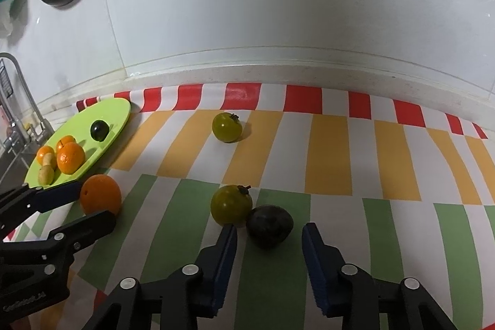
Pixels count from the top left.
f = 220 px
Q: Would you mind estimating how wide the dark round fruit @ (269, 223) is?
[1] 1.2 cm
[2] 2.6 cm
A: 2
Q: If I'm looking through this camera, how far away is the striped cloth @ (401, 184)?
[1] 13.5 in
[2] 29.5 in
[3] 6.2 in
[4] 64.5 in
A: 3
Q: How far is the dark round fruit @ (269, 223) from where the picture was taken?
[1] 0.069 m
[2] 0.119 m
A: 2
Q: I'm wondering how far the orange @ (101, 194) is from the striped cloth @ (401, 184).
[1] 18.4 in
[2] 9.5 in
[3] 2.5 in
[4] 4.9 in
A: 2
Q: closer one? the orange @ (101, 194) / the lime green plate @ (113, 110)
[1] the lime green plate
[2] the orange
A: 2
